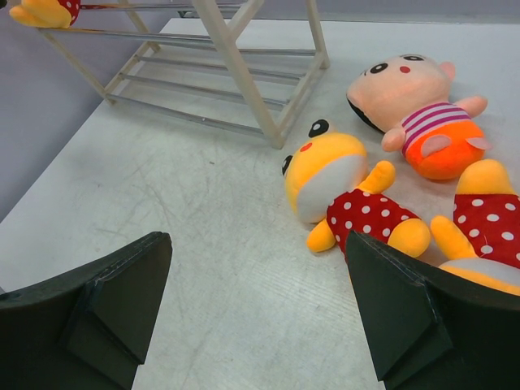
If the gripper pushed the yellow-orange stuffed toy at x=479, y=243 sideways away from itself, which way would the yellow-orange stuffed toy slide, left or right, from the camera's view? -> right
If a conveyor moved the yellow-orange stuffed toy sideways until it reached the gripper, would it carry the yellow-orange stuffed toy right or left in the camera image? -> left
